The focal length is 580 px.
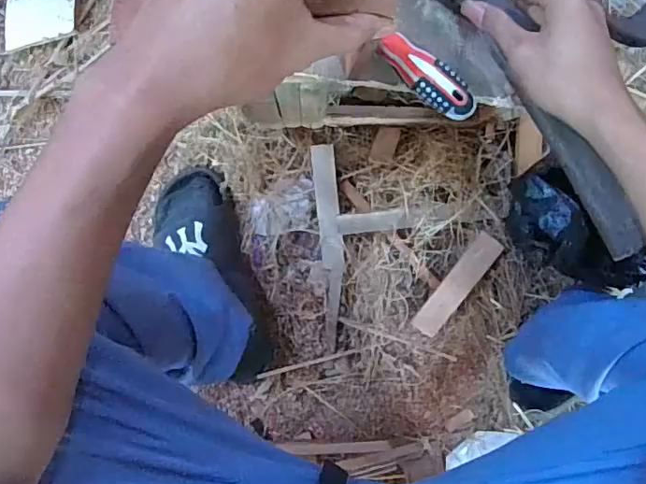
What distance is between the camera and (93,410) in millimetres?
347

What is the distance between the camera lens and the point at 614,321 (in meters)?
0.51

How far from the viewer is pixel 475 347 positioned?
74.3 centimetres

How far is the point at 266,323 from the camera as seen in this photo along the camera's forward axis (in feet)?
2.41

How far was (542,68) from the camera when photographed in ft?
1.14

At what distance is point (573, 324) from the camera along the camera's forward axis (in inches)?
22.70

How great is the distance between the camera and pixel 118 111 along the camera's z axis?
228 millimetres

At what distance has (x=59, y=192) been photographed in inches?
9.05
